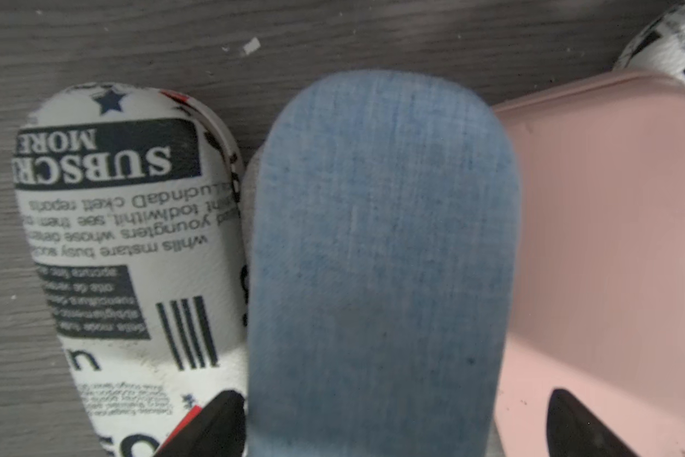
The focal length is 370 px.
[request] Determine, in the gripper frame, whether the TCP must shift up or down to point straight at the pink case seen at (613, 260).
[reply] Up
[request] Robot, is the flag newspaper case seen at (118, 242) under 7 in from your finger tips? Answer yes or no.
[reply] Yes
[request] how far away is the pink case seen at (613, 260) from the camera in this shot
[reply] 3.5 in
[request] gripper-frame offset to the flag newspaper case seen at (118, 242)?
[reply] Left 2.9 in; up 1.3 in; forward 1.0 in
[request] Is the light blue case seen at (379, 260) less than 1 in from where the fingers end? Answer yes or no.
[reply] No
